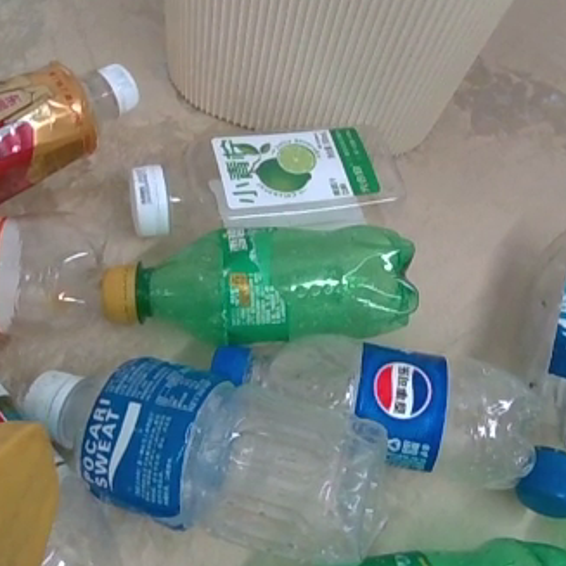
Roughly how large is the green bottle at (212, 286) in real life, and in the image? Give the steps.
True size: about 15.6 cm
Edge pixels: (102, 289), (407, 282)
Size in the image = sqrt((407 - 102)^2 + (289 - 282)^2) = 305 px
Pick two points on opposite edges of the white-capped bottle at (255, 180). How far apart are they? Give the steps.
True size: about 15.8 cm
Edge pixels: (130, 188), (398, 173)
Size in the image = sqrt((398 - 130)^2 + (188 - 173)^2) = 268 px
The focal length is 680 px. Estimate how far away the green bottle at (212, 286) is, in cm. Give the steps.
Distance from the camera = focal length * true size / size in the image = 680 * 15.6 / 305 = 34.8 cm
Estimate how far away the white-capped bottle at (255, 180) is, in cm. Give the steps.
Distance from the camera = focal length * true size / size in the image = 680 * 15.8 / 268 = 40.1 cm
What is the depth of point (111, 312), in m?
0.34
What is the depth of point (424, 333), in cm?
39.9
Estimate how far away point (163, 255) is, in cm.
38.6
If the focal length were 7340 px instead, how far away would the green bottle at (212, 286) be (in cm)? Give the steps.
Distance from the camera = focal length * true size / size in the image = 7340 * 15.6 / 305 = 375.4 cm
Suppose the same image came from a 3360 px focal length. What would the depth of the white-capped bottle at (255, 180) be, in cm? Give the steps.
Distance from the camera = focal length * true size / size in the image = 3360 * 15.8 / 268 = 198.1 cm
